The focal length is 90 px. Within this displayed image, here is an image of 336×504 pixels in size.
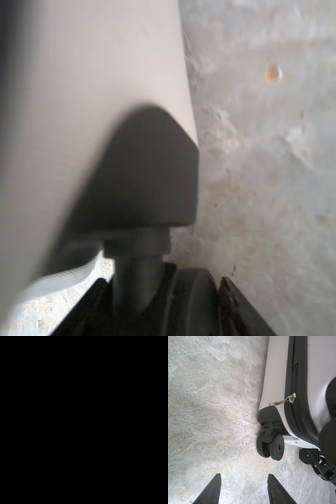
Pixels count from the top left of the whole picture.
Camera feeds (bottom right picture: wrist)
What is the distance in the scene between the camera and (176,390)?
13.3 cm

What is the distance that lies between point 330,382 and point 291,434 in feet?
0.300

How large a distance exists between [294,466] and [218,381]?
0.360m

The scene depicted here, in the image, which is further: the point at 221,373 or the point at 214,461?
the point at 221,373

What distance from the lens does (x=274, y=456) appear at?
0.203m

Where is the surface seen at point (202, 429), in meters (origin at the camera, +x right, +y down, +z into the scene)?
(-0.083, 0.015, 0.151)

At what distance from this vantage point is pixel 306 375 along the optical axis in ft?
0.489

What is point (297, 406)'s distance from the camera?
15.3cm

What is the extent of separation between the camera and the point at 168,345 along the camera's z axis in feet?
0.445

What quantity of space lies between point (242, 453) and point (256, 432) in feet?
0.204

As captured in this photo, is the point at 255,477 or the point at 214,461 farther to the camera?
the point at 255,477

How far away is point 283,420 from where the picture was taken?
0.179 meters

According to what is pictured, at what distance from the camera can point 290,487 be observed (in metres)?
0.311

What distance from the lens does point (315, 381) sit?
0.137 meters

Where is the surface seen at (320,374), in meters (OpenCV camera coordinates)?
(0.089, -0.056, 0.135)

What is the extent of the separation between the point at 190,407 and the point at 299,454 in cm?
39.7

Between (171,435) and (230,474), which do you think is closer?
(171,435)

